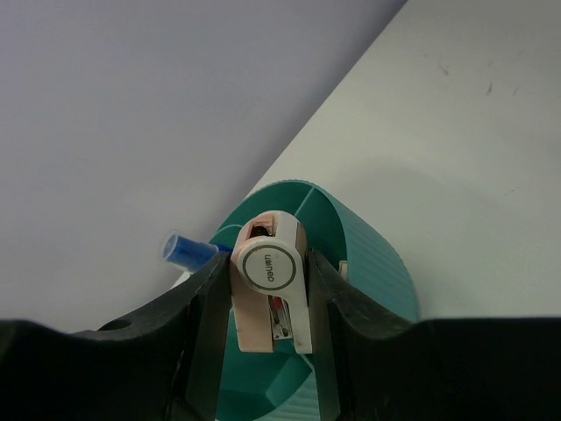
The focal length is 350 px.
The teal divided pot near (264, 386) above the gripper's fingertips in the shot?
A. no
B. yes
A.

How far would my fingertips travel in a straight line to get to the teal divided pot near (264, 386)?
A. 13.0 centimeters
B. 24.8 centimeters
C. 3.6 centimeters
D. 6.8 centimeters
A.

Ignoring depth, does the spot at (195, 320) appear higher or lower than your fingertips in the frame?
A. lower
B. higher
A.

